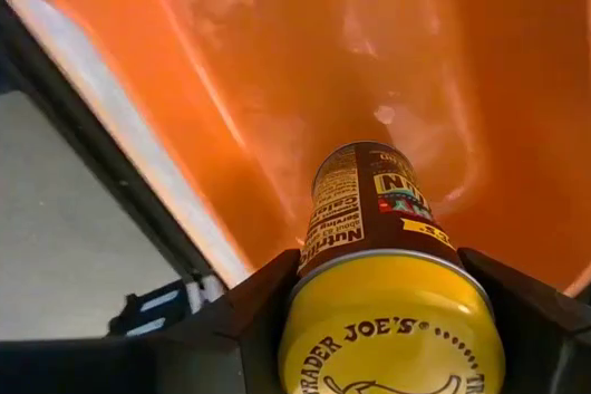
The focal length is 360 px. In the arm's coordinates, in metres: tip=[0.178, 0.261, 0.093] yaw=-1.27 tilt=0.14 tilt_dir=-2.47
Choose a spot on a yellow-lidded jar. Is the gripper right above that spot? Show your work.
Yellow-lidded jar: at (375, 241)
Going straight down, the gripper lands at: (382, 263)
Gap right in the image ≈ -0.006 m
Gap up in the image ≈ 0.023 m
Image right, in the arm's axes = (cos(yaw), sin(yaw)) = (cos(-1.27), sin(-1.27)) = (0.296, -0.955)
Image up, in the arm's axes = (-sin(yaw), cos(yaw)) = (0.955, 0.296)
Move = gap right × image right + gap up × image up = -0.006 × (0.296, -0.955) + 0.023 × (0.955, 0.296) = (0.020, 0.013) m
Goal = tip + move = (0.178, 0.261) + (0.020, 0.013) = (0.198, 0.274) m
Distance to move = √(0.020² + 0.013²) = 0.024 m
Lined up (within 0.02 m)? 0.024 ≥ 0.02, so no
